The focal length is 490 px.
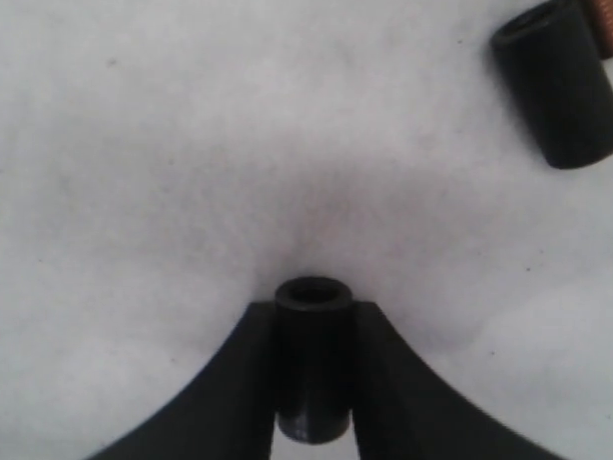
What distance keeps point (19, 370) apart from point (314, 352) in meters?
0.070

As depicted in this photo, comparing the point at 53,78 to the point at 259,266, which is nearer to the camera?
the point at 53,78

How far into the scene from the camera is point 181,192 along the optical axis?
111 millimetres

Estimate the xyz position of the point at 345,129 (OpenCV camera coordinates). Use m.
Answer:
(0.009, -0.023, 0.114)

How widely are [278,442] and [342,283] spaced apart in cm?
5.2

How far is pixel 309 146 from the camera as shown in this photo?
0.113 meters

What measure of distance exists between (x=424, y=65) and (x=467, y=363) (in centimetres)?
8.2

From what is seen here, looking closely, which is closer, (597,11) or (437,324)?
(597,11)

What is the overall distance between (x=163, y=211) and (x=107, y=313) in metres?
0.028

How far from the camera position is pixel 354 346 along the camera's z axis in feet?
0.345

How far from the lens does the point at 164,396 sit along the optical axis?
0.126m

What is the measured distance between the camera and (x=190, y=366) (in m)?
0.125

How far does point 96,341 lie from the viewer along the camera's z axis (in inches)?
4.66

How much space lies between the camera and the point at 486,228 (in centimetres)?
12.9

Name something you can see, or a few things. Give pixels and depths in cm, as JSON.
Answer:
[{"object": "short black cylindrical sleeve", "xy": [313, 365], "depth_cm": 10.4}]

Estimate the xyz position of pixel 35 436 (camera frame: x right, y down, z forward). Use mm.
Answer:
(-66, 50, 123)

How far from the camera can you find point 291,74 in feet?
0.353
